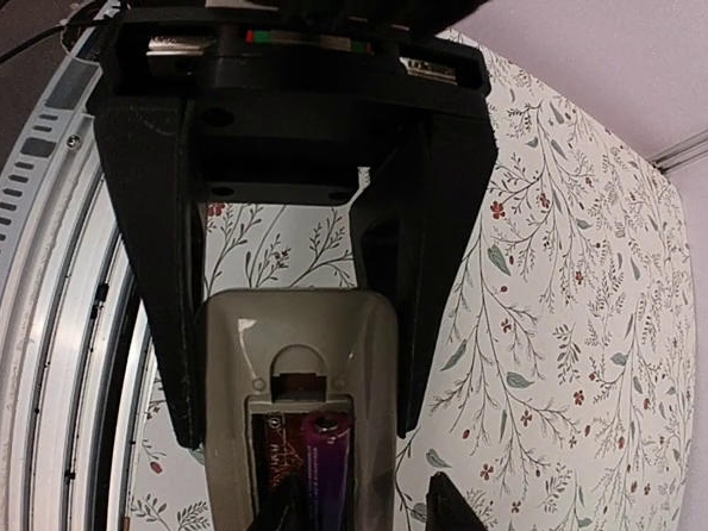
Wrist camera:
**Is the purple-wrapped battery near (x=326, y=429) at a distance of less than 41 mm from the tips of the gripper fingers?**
Yep

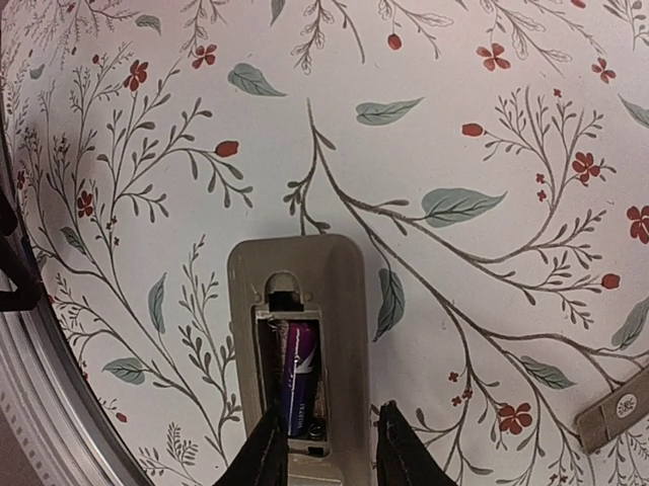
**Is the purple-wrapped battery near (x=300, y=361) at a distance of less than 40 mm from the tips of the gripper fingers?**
Yep

